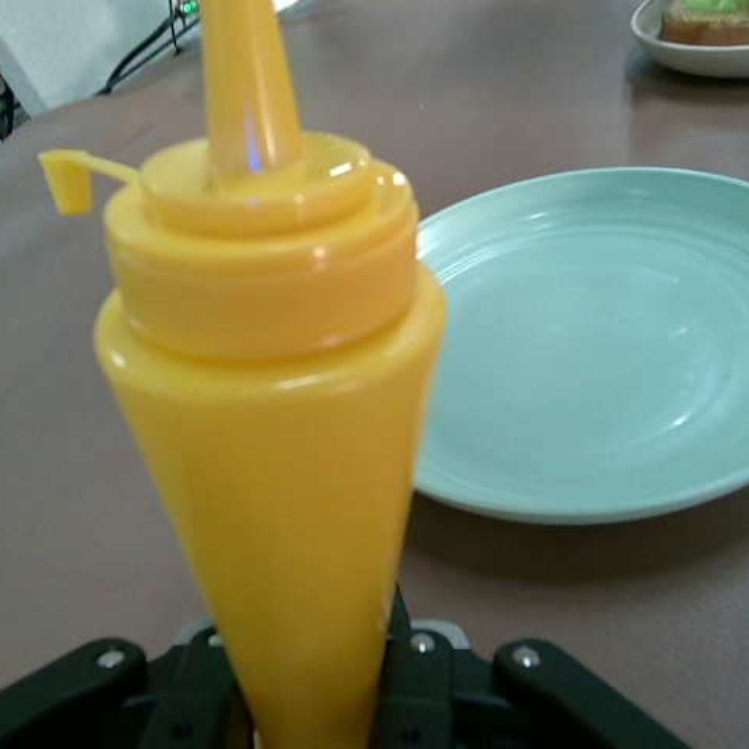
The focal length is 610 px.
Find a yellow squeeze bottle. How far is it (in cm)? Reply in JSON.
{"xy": [269, 326], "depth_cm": 6.0}
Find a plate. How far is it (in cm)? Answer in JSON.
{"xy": [657, 331], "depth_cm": 23.2}
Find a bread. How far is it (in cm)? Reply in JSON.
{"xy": [688, 24], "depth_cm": 39.9}
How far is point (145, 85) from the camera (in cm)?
87.5
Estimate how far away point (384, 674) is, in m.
0.111
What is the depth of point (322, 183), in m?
0.063
